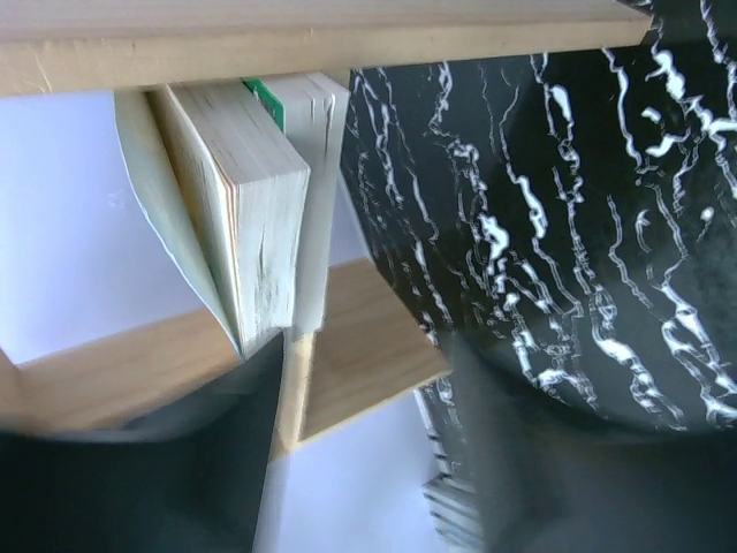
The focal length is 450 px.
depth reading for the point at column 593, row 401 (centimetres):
37.5
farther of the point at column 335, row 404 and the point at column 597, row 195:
point at column 335, row 404
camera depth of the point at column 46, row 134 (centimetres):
54.0
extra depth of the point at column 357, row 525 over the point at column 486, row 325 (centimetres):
18.6
